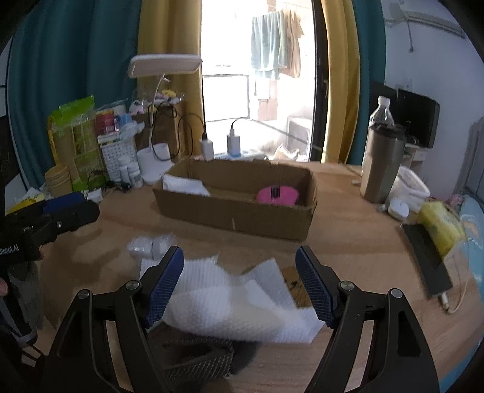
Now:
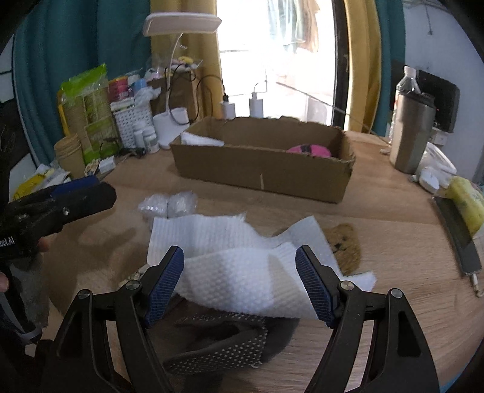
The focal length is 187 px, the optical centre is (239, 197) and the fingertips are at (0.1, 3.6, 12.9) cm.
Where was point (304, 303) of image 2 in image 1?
[266, 329]
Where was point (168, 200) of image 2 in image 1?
[153, 242]
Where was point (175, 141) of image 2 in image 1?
[157, 184]
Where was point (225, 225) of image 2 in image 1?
[199, 268]
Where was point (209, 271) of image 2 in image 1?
[187, 304]
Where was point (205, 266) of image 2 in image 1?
[183, 301]
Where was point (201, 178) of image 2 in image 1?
[180, 218]
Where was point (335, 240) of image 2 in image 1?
[292, 278]
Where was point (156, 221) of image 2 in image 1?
[143, 262]
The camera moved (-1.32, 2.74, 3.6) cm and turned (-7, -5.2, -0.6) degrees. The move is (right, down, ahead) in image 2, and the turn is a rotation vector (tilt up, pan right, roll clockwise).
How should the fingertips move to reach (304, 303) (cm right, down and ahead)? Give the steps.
In image 1: (266, 329)
Lens distortion: too large to triangulate
Depth by eye ≈ 10.5 cm
Right of the camera ≈ 4.4 cm
Down from the camera ≈ 7.1 cm
Offset = (right, down, depth) - fingertips = (4.4, 7.1, 10.5) - (0.1, 3.6, 12.9) = (4.3, 3.5, -2.4) cm
If I closed now, would that point be between the fingertips? no
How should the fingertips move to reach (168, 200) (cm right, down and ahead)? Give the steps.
In image 1: (153, 242)
Lens distortion: too large to triangulate
Depth by eye ≈ 21.4 cm
Right of the camera ≈ -8.4 cm
Down from the camera ≈ 0.4 cm
Offset = (right, down, depth) - fingertips = (-8.4, 0.4, 21.4) - (0.1, 3.6, 12.9) = (-8.5, -3.2, 8.5) cm
If I closed now, would that point be between the fingertips? no
